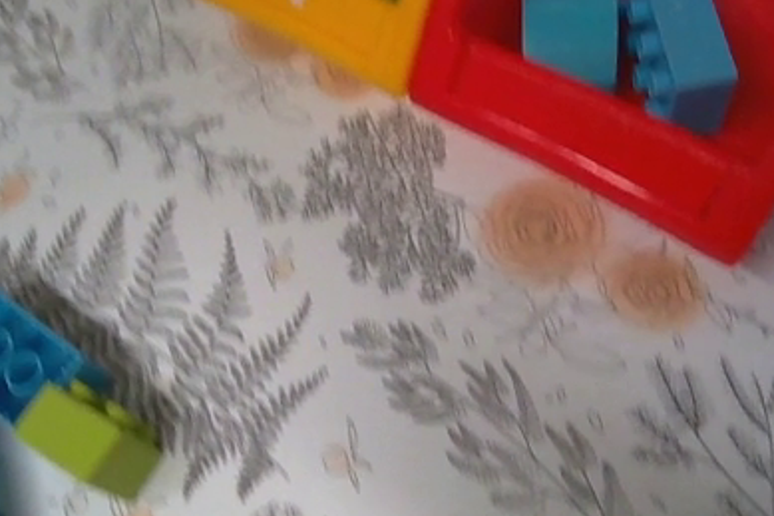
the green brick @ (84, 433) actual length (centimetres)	4.3
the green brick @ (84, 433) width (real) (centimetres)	2.3
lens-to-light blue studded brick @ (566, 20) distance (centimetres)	26.3
